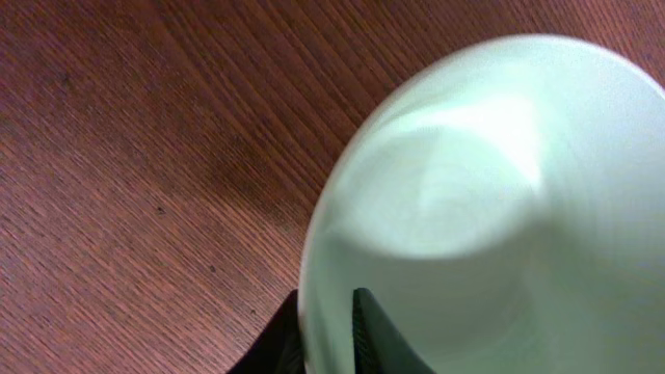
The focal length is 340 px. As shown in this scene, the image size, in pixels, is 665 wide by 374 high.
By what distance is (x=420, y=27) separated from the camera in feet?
0.410

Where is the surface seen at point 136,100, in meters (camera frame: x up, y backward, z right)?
(0.028, -0.106, -0.063)

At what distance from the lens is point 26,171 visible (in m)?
0.101

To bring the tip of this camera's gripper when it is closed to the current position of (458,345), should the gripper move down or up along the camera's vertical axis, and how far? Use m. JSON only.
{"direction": "down", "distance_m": 0.024}

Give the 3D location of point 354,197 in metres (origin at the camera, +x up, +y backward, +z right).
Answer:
(-0.003, -0.108, 0.007)

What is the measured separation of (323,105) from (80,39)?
0.254 feet

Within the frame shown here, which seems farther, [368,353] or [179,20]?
[179,20]

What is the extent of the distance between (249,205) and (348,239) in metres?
0.036

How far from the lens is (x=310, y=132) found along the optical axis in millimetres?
119

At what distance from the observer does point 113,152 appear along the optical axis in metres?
0.106

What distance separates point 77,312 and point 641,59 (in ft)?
0.796

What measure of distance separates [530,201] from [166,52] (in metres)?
0.135

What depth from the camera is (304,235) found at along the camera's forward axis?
4.78 inches

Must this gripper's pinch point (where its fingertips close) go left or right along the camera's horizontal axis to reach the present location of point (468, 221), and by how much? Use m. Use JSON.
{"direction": "right", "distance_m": 0.048}

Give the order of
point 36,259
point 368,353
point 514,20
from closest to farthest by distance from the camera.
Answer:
point 368,353
point 36,259
point 514,20

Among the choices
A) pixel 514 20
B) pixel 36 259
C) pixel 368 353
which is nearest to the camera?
pixel 368 353

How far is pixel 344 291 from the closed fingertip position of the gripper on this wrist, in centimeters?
1.4

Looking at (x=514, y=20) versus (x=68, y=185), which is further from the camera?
(x=514, y=20)

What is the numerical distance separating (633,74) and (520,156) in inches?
1.46

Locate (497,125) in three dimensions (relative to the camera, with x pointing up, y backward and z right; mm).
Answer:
(21, -112, 55)

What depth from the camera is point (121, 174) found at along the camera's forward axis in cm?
10.7

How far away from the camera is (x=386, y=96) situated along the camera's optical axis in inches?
4.87

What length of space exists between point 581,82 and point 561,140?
0.065ft

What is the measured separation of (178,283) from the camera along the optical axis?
0.371ft

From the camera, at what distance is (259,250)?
0.388ft

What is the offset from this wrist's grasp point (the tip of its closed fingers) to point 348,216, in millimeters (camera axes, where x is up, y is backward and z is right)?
(24, -13, 6)
